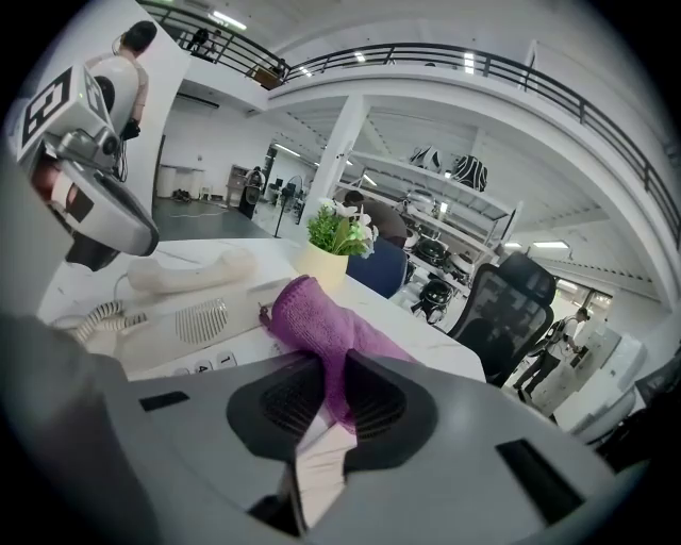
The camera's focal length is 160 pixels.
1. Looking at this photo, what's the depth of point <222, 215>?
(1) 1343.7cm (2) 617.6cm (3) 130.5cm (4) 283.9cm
4
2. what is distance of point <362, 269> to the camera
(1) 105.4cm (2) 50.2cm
1
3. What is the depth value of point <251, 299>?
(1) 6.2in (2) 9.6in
1
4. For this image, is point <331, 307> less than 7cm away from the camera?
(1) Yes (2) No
2
